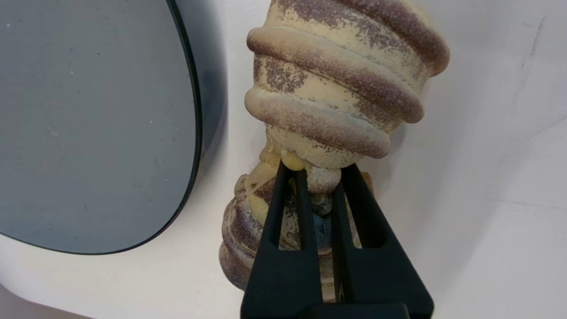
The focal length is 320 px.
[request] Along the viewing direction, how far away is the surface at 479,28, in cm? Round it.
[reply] Approximately 11 centimeters.
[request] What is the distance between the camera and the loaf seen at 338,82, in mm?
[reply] Approximately 83 millimeters.
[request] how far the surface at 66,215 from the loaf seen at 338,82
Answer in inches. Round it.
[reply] Approximately 7 inches.
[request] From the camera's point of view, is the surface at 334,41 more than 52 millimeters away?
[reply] Yes.
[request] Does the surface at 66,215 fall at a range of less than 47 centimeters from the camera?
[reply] Yes.
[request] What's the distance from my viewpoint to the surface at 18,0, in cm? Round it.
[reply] Approximately 14 centimeters.
